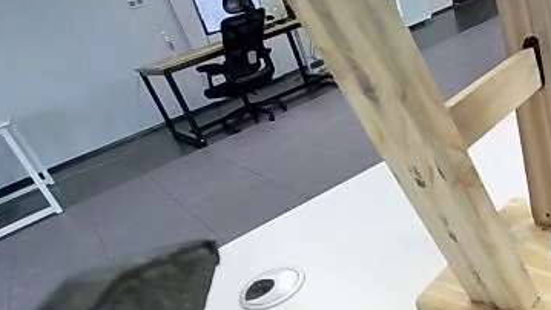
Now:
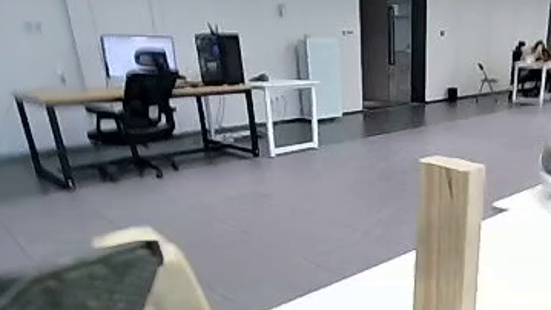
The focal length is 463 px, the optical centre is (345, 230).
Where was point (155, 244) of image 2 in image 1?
on the gripper
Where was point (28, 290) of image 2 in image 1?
on the gripper
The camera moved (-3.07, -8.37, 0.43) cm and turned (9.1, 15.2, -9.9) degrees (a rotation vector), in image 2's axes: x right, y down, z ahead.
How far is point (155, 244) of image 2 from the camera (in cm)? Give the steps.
In image 1: it moves with the camera, so can't triangulate
Estimated depth: about 9.3 cm
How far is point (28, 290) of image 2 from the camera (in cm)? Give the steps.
In image 1: it moves with the camera, so can't triangulate
Estimated depth: about 6.0 cm
